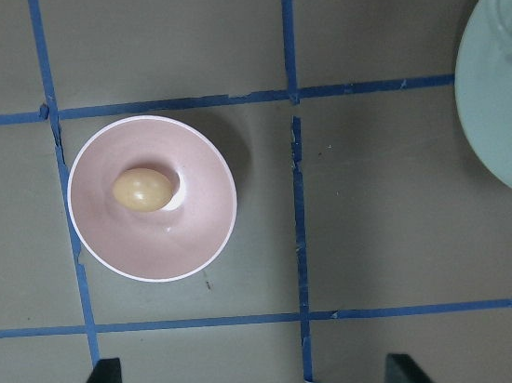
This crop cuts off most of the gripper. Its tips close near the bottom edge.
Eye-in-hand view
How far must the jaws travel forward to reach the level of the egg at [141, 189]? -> 0.246 metres
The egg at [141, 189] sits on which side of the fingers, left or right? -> left
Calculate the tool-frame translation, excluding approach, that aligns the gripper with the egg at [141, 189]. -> 0.083 metres left and 0.054 metres up
